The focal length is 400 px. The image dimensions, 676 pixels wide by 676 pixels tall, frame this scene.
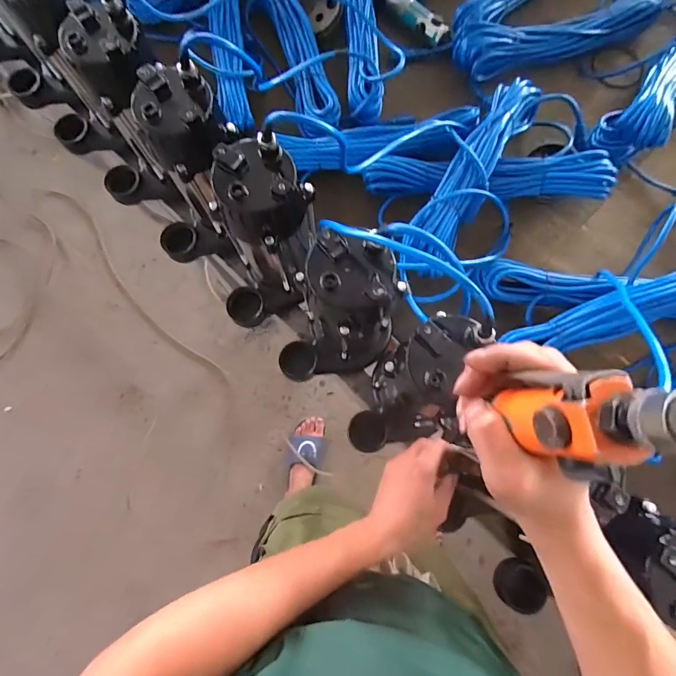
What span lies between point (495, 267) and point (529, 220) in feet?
0.51

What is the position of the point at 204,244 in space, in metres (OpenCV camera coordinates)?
(-0.202, -0.141, 0.613)

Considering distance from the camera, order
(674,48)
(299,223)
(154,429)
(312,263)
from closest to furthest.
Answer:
(312,263), (299,223), (674,48), (154,429)

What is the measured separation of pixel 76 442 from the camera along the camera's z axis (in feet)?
4.28

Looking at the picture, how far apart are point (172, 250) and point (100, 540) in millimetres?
1119

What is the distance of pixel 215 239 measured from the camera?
623mm

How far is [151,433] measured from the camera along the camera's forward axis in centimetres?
129.2

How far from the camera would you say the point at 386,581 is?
456mm

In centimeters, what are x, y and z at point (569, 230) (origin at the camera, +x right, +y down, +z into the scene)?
(36.7, -17.1, 64.1)

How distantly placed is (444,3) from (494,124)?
1.251 ft

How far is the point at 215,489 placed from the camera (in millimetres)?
1351

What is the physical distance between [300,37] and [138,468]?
123.3 cm

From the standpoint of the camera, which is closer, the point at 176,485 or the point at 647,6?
the point at 647,6

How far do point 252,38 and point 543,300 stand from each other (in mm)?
676

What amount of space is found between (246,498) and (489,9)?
4.639 feet

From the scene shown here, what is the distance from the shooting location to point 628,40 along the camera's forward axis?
704 millimetres

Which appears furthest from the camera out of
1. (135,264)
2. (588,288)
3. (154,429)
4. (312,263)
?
(135,264)

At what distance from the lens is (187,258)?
2.012ft

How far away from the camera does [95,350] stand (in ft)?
4.86

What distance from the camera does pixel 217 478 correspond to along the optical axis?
1357 mm

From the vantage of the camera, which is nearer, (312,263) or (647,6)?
(312,263)

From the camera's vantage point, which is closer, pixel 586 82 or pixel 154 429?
pixel 586 82

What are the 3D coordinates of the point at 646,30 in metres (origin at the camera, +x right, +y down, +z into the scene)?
(0.553, -0.551, 0.724)
